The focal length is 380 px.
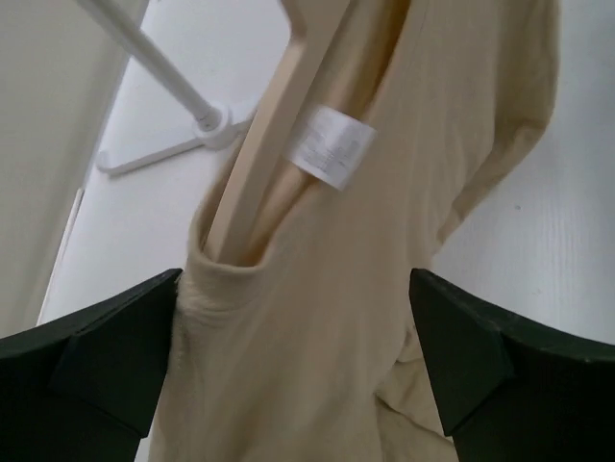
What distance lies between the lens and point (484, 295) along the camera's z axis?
0.36 metres

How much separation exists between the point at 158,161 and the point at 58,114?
0.18 m

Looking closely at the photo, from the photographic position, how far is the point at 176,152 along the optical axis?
20.55 inches

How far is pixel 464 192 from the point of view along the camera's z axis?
1.226 feet

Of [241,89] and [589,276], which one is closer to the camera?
[589,276]

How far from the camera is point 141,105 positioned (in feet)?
1.89

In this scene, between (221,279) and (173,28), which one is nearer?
(221,279)

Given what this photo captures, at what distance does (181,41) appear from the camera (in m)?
0.59

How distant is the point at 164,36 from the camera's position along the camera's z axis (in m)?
0.61

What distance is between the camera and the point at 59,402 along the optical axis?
7.6 cm

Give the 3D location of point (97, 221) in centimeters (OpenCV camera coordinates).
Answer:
(-30.5, -2.1, 53.5)

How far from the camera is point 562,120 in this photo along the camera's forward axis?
0.39 m

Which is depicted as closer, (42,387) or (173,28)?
(42,387)

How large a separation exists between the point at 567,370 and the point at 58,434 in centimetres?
9.6

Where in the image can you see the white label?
[332,146]

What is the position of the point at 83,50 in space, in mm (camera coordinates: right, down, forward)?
(-357, -292, 584)

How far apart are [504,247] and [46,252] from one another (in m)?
0.61

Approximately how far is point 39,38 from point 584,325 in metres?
0.74

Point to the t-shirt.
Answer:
(317, 319)
